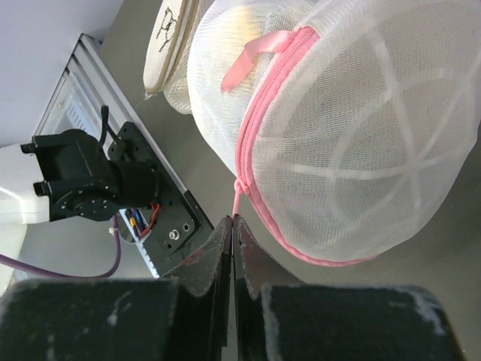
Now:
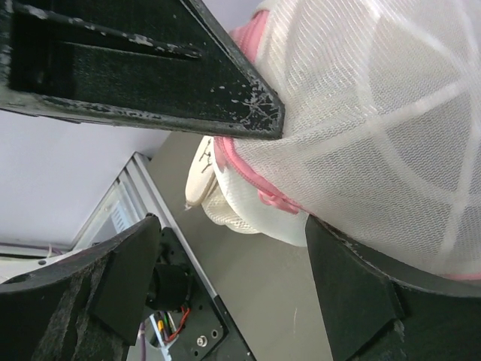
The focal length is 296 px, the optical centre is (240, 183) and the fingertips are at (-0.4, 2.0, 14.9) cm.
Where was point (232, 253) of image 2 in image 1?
[200, 146]
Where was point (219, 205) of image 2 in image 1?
[182, 91]
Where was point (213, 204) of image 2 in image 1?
[176, 91]
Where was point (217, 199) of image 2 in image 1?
[180, 84]
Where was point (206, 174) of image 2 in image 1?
[164, 53]
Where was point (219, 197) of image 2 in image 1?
[182, 81]
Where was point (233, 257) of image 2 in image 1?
[201, 151]
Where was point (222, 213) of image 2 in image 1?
[185, 100]
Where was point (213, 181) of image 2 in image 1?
[170, 58]
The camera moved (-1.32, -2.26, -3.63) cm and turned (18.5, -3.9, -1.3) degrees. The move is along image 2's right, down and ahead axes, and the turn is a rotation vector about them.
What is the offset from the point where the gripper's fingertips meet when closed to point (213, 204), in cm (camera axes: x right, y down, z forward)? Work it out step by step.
Same point in image 1: (176, 91)
Lens distortion: small, but there's too little parallax to triangulate reliably
Depth by eye ≈ 39.3 cm
Right of the camera = (x - centre x) × depth / focal length = (213 - 240) × 39.3 / 296 = -3.6 cm
Down from the camera = (y - centre y) × depth / focal length = (204 - 183) × 39.3 / 296 = 2.8 cm
From the fingertips = (right, down, depth) - fingertips = (-3.6, 2.8, 39.3) - (-0.4, 2.0, 14.9) = (-3.2, 0.8, 24.4) cm
Would the fingertips close on that exact spot? no
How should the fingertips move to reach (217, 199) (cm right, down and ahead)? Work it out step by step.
Same point in image 1: (180, 84)
Lens distortion: small, but there's too little parallax to triangulate reliably
Depth by eye ≈ 38.5 cm
Right of the camera = (x - centre x) × depth / focal length = (217 - 240) × 38.5 / 296 = -3.0 cm
Down from the camera = (y - centre y) × depth / focal length = (199 - 183) × 38.5 / 296 = 2.1 cm
From the fingertips = (right, down, depth) - fingertips = (-3.0, 2.1, 38.5) - (-0.4, 2.0, 14.9) = (-2.6, 0.1, 23.6) cm
Would the fingertips close on that exact spot? no
